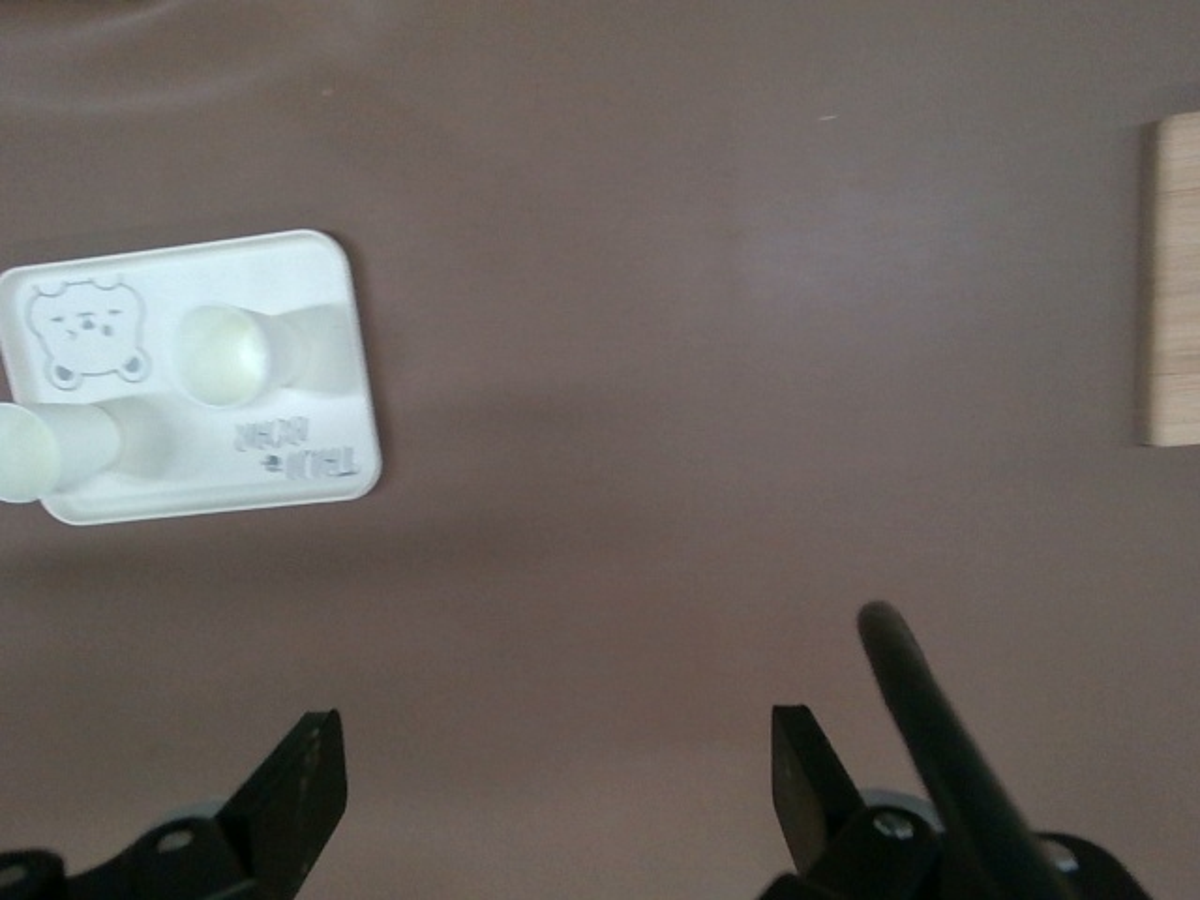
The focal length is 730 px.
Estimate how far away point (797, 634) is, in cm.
60.4
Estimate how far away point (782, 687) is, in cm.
61.3
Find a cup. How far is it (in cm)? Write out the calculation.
Pixel: (57, 445)
Edges: (60, 405), (60, 488)
Span in pixels = 488 - 405 = 83 px
Actual span ≈ 6.3 cm
Depth = focal length * actual span / span in pixels = 730 * 6.3 / 83 = 55.4 cm
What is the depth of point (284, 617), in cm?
64.3
